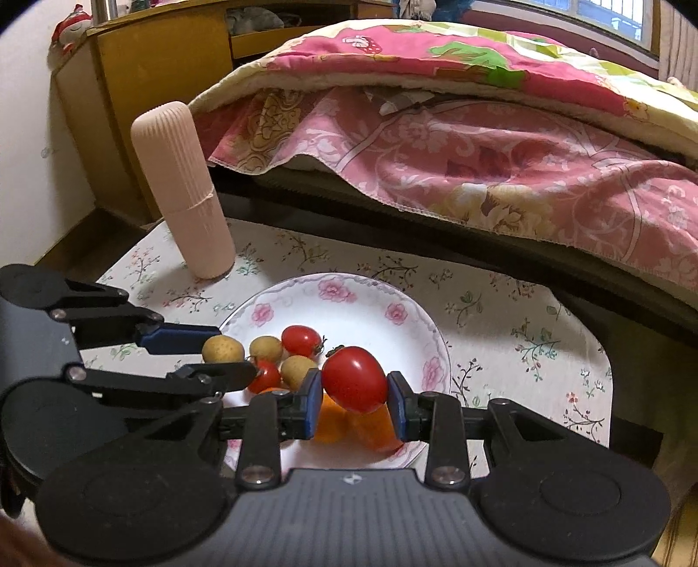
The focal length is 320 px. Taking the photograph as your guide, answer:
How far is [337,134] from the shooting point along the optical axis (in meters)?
0.233

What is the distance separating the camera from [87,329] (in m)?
0.115

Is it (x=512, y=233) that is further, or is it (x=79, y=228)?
(x=79, y=228)

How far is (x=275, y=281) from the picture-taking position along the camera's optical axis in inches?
12.75

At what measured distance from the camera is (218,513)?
43 mm

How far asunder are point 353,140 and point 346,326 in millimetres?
154

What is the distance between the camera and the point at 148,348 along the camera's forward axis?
0.148m

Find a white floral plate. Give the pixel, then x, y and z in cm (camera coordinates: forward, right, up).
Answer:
(349, 305), at (27.6, -0.3, -0.3)

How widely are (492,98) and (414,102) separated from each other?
0.066 meters

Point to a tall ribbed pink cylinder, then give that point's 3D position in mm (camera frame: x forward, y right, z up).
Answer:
[183, 192], at (246, -148, 97)

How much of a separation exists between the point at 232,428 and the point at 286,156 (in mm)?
228

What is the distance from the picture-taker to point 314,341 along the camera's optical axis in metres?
0.241

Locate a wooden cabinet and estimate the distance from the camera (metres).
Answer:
[144, 66], 0.441 metres

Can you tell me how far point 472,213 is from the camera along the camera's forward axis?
8.34 inches

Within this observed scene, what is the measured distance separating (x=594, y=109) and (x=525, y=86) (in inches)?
2.47

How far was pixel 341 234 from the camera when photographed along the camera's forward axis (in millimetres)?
309

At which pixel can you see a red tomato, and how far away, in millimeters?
[354,378], 131 millimeters

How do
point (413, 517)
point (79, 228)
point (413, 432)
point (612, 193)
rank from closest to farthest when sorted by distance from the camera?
point (413, 517) → point (413, 432) → point (612, 193) → point (79, 228)

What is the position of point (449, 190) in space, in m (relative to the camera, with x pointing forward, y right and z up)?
(0.213, 0.069, 0.079)

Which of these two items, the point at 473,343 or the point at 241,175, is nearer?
the point at 473,343

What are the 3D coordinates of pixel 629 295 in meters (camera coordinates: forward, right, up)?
(0.207, 0.241, 0.006)
